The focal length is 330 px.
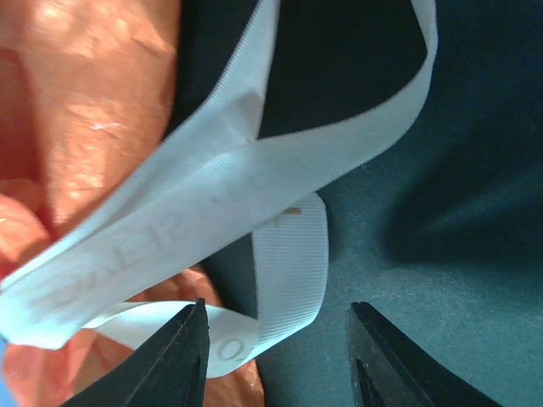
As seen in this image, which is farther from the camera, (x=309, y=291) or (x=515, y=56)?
(x=309, y=291)

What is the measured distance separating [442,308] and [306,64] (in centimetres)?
8.0

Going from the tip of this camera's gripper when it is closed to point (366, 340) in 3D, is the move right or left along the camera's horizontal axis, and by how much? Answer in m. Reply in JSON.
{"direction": "right", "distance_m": 0.020}

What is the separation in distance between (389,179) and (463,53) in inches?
1.31

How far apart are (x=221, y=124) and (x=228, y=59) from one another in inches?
0.86

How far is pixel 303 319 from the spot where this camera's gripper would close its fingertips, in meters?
0.010

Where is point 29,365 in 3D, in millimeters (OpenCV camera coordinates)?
(-86, 58, 119)

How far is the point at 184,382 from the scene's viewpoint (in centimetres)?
7.7

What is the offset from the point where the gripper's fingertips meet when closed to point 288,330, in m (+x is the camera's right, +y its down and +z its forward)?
(0.003, 0.004, 0.003)

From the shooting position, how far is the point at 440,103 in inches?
2.99

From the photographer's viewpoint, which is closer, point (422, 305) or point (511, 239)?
point (511, 239)

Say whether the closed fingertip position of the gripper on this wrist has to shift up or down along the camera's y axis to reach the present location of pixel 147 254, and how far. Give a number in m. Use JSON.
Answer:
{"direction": "up", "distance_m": 0.020}

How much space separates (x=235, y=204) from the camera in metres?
0.088

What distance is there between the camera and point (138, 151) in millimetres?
98

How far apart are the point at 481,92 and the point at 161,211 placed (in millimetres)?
81

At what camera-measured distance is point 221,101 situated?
0.312 ft

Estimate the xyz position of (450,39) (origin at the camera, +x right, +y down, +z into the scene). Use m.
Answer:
(0.039, -0.035, 0.070)

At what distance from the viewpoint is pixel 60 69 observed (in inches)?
3.29

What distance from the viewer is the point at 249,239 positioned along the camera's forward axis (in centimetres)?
13.0

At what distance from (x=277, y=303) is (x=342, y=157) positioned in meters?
0.045

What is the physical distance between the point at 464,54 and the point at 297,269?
6.8cm

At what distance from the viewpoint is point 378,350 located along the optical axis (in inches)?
2.66

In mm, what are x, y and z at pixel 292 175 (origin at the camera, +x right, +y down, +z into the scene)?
(6, -8, 86)

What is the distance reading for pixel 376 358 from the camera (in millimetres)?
70
